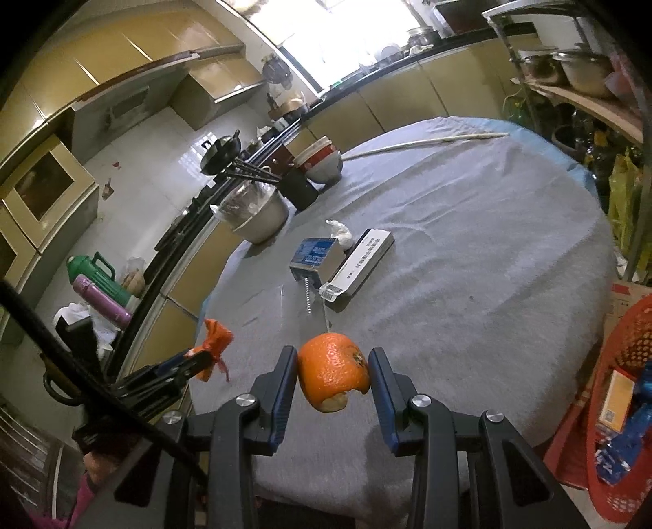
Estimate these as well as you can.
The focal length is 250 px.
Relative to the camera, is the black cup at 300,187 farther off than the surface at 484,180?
yes
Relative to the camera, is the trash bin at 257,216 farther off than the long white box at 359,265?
yes
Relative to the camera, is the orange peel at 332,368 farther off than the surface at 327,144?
no
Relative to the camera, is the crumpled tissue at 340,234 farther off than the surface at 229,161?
no
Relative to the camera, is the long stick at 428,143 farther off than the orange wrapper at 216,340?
yes
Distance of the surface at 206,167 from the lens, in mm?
1168 millimetres
